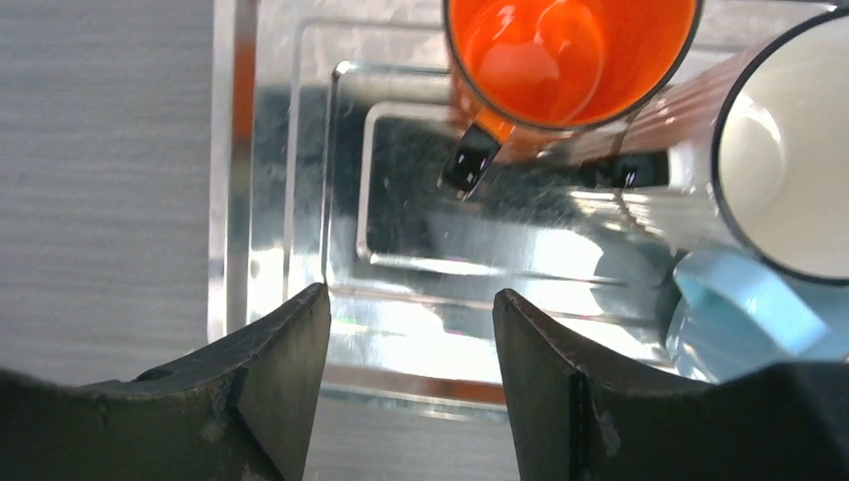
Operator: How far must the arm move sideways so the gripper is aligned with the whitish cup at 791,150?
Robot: Something like 189 millimetres right.
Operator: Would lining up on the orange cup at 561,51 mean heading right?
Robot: Yes
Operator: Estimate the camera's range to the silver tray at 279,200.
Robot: I'd say 256 millimetres.
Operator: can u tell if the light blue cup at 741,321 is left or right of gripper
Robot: Right, judging by the image.
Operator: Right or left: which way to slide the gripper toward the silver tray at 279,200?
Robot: The silver tray at 279,200? left.
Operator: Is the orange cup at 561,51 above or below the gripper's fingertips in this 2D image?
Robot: In the 2D image, the orange cup at 561,51 is above the gripper's fingertips.
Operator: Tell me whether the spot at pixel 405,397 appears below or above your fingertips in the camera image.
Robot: In the camera image, the spot at pixel 405,397 is below the fingertips.
